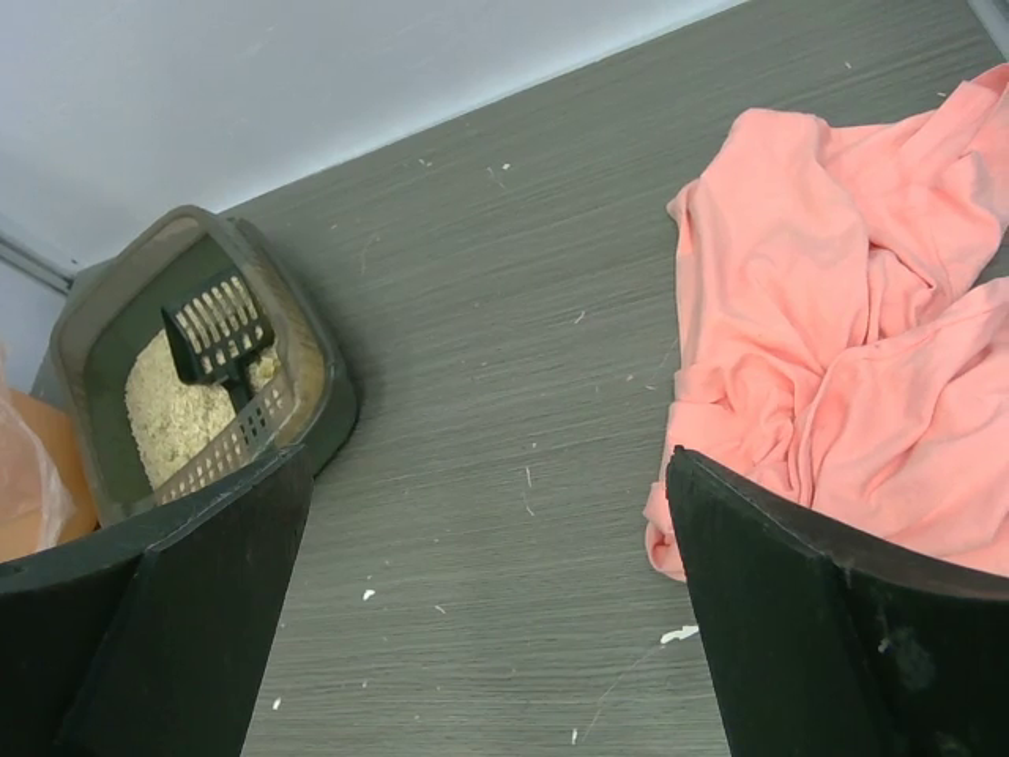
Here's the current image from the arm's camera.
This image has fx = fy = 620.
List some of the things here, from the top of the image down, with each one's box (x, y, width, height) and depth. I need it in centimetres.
pink cloth: [661, 65, 348, 511], 35.2 cm
gray litter box: [50, 207, 308, 320], 67.4 cm
black litter scoop: [162, 268, 112, 145], 63.9 cm

